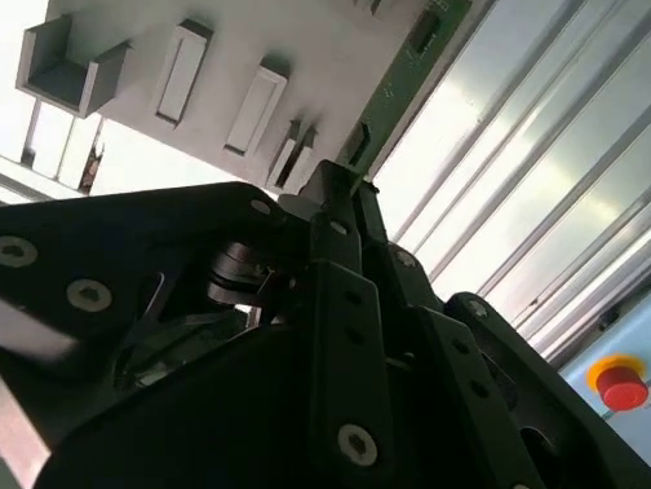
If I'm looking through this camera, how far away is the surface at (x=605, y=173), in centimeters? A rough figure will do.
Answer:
32 centimeters
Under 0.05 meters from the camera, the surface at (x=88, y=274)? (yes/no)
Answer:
No
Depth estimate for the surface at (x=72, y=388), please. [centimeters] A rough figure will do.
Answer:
7 centimeters
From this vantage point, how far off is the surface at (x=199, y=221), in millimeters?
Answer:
102 millimeters
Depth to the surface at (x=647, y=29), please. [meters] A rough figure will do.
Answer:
0.27 meters
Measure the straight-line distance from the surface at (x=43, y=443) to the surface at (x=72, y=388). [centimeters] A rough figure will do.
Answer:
1 centimeter
